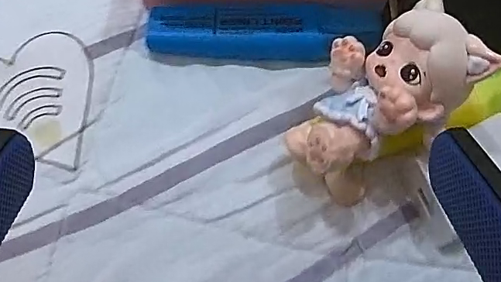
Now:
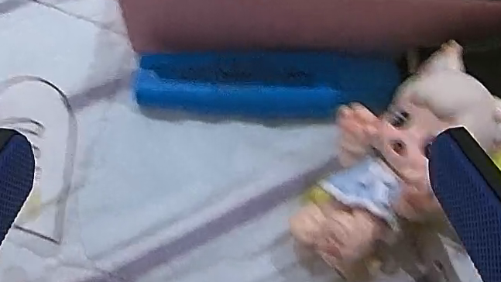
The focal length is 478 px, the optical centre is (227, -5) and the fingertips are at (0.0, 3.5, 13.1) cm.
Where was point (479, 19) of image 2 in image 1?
out of view
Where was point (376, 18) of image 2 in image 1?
out of view
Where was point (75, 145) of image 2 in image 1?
[92, 86]
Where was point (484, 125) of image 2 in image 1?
[458, 54]
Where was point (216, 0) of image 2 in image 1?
out of view
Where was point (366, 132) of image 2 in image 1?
[354, 58]
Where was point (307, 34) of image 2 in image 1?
out of view
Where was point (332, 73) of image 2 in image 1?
[322, 20]
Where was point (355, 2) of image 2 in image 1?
out of view
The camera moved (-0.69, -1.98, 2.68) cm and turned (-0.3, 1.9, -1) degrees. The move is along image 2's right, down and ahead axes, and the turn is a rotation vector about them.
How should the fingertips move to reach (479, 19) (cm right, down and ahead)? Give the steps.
In image 1: out of view, so can't triangulate
Estimated depth ~ 16.5 cm
Right of the camera ~ 9.7 cm
Down from the camera ~ 0.9 cm
From the fingertips = (right, down, depth) - fingertips = (9.7, 0.9, 16.5) - (0.0, 3.5, 13.1) = (9.7, -2.6, 3.4) cm
Is that point where the fingertips would close? no
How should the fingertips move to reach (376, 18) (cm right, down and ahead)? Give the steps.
In image 1: out of view, so can't triangulate
Estimated depth ~ 16.8 cm
Right of the camera ~ 5.4 cm
Down from the camera ~ 0.8 cm
From the fingertips = (right, down, depth) - fingertips = (5.4, 0.8, 16.8) - (0.0, 3.5, 13.1) = (5.4, -2.7, 3.7) cm
Is that point where the fingertips would close? no
